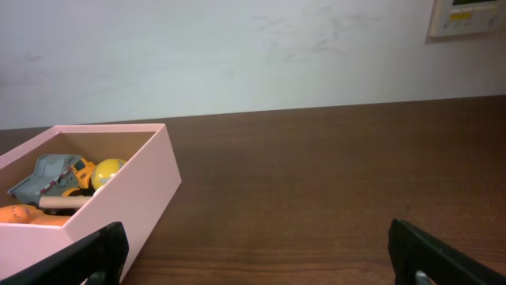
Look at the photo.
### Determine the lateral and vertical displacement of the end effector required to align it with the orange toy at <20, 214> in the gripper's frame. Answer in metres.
left by 0.26 metres, then down by 0.12 metres

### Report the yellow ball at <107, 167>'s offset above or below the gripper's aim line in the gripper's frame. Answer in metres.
down by 0.11 metres

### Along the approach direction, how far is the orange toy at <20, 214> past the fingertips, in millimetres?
152 millimetres

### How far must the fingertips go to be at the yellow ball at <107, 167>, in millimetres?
330 millimetres

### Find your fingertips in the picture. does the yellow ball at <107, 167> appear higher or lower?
higher

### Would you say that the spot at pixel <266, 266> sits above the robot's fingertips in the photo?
no

